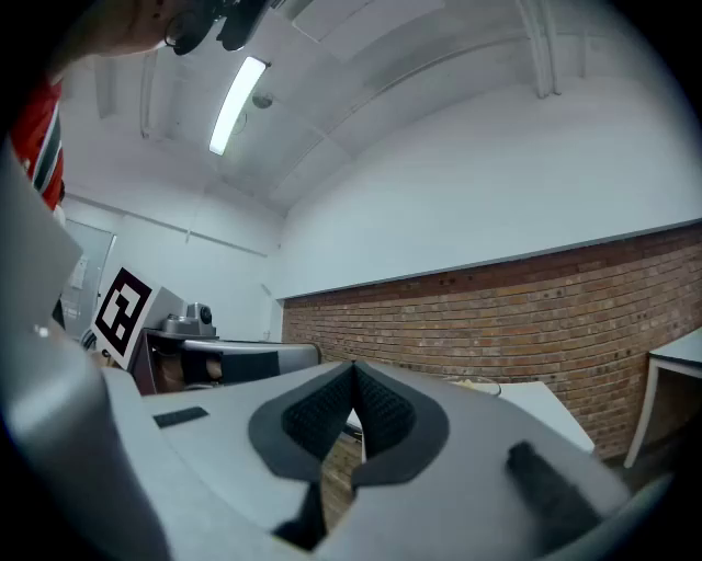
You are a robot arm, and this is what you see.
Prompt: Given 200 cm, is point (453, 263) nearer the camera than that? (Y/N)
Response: Y

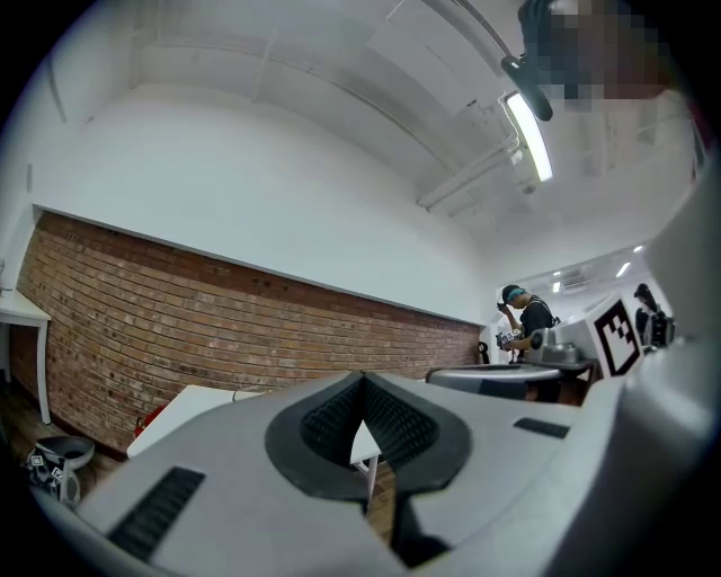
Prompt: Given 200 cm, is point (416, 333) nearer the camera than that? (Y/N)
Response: Y

